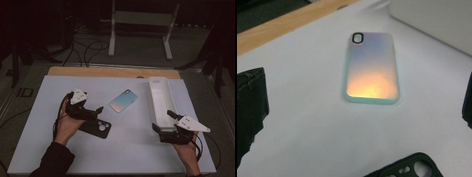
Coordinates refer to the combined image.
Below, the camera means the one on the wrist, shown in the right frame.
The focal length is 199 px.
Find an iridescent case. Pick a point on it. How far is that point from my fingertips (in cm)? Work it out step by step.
Where the fingertips would meet: at (363, 82), depth ≈ 11.4 cm
Iridescent case: at (371, 67), depth ≈ 29.8 cm
Ahead = object depth - fingertip depth = 29.8 - 11.4 = 18.4 cm
Right of the fingertips ≈ 2.8 cm
Down from the fingertips ≈ -1.0 cm
Total distance = √(ahead² + right² + down²) = √(18.4² + 2.8² + (-1.0)²) = 18.6 cm
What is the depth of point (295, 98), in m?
0.271
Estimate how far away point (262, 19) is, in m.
1.590
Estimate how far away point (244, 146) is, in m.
0.067
